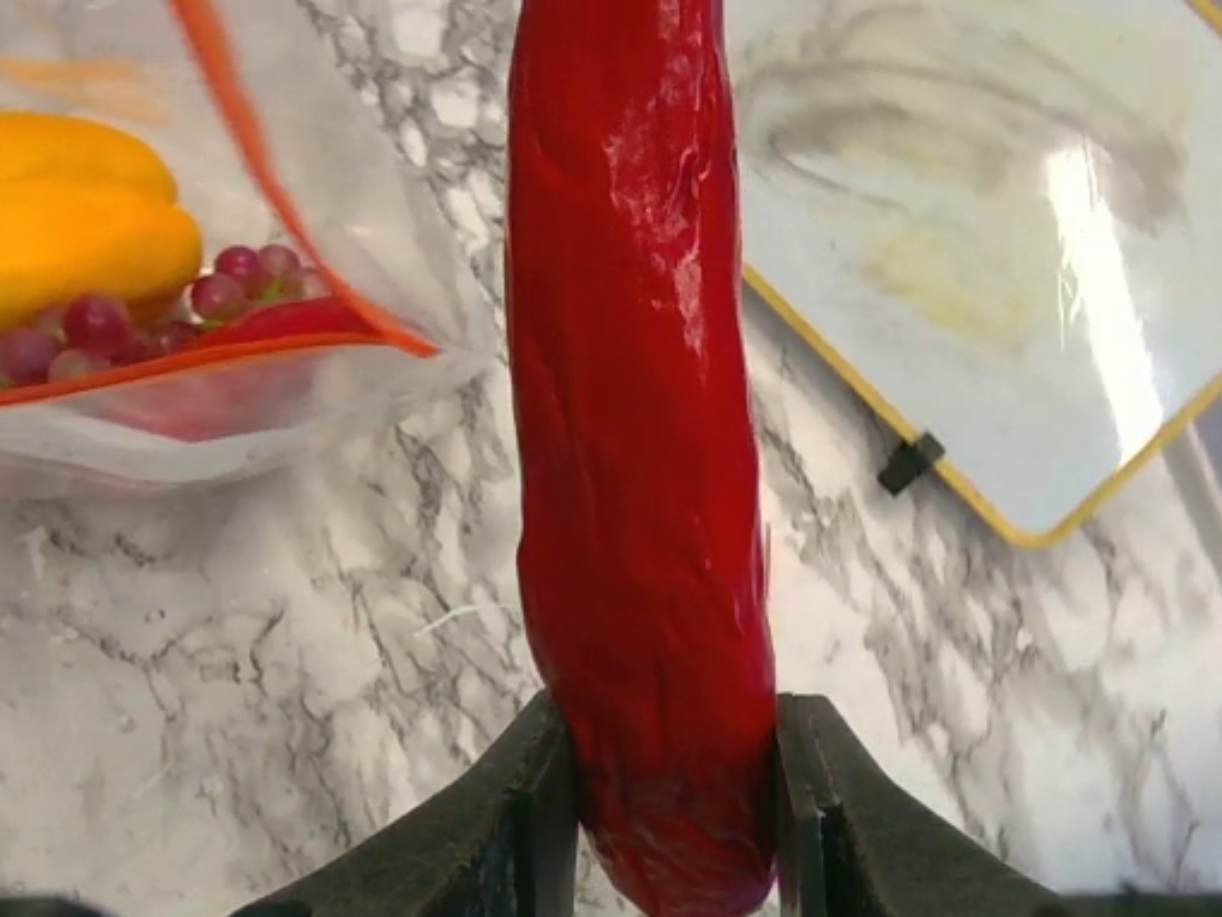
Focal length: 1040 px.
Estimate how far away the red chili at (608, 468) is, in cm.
11.4
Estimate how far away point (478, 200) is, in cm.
45.5
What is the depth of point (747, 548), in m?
0.118
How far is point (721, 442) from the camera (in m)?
0.112
